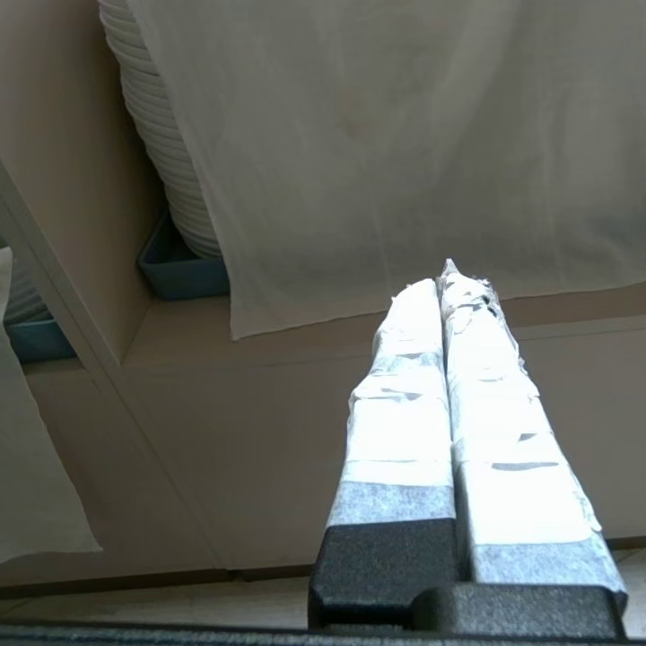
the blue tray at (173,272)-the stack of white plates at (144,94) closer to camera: The stack of white plates
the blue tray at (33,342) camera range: 0.489m
